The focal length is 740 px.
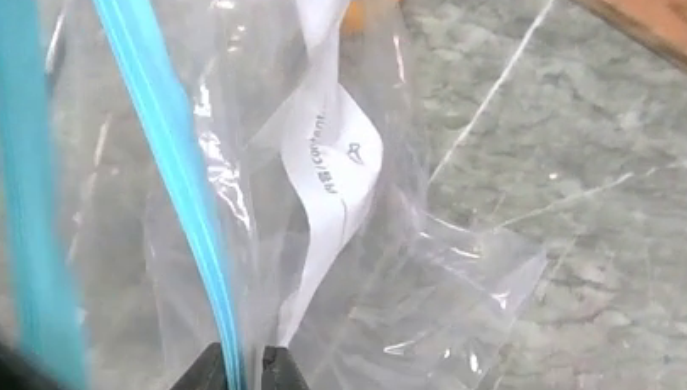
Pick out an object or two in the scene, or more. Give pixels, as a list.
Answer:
- clear zip-top bag (340,190)

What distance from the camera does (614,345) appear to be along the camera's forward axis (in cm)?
36.3

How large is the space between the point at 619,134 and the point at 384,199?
141 mm

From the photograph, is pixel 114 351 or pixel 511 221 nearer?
pixel 114 351

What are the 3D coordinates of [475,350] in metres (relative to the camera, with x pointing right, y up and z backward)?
(0.060, -0.071, -0.337)

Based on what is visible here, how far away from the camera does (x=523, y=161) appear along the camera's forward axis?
372mm

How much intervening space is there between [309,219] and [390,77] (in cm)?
17.7

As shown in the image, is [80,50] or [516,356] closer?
[80,50]

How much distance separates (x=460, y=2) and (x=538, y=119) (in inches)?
2.75

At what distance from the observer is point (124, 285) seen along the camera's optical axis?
293 mm

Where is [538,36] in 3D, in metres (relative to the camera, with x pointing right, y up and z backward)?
(0.098, 0.079, -0.394)

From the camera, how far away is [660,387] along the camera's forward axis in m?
0.366

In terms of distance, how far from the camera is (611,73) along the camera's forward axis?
1.325 ft

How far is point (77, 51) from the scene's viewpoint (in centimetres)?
31.2

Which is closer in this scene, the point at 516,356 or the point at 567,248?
the point at 516,356

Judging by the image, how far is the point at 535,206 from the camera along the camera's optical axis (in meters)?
0.368

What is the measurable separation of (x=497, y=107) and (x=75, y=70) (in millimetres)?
200

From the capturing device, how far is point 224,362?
0.426ft
